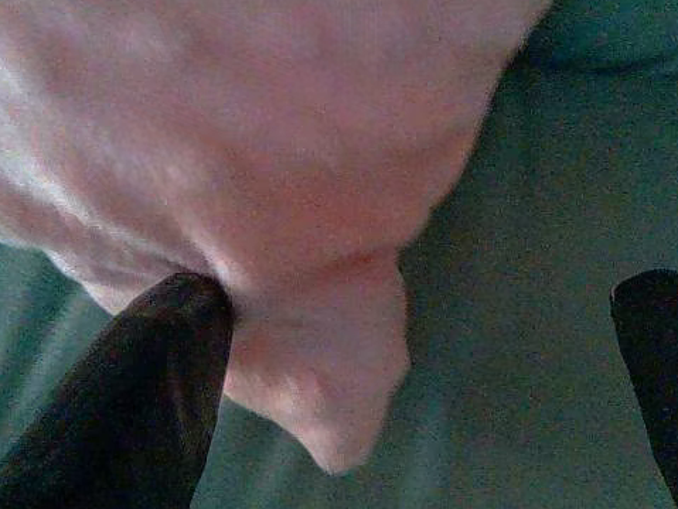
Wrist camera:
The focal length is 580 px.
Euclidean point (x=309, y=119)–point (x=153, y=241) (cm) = 2.9
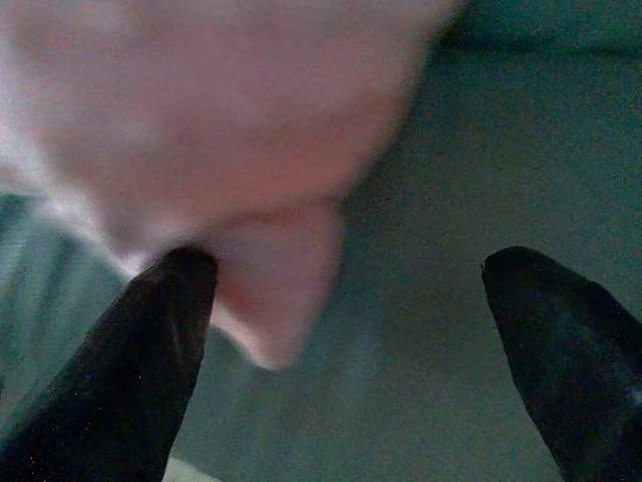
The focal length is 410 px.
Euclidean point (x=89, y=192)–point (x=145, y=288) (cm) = 2.3
